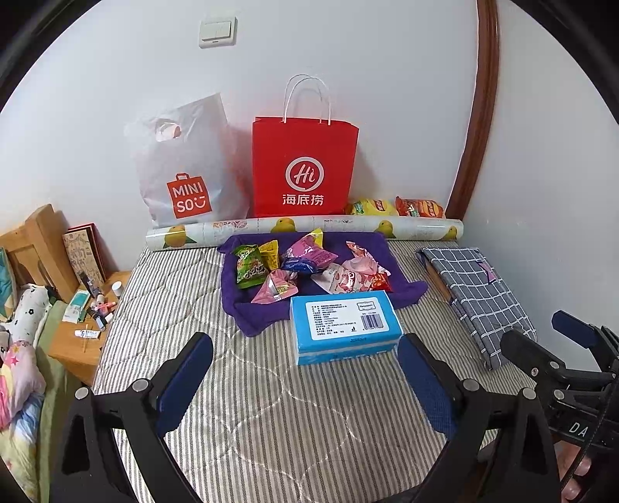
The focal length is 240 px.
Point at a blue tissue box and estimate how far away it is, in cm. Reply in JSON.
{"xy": [340, 325], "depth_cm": 32.1}
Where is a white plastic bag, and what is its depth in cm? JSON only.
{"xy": [183, 149], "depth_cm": 37.3}
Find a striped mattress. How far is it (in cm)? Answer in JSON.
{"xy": [267, 430], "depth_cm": 25.0}
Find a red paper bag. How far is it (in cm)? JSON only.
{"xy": [304, 159], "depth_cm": 47.3}
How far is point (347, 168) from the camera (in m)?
0.50
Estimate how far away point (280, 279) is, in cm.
37.7
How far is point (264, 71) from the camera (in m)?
0.41
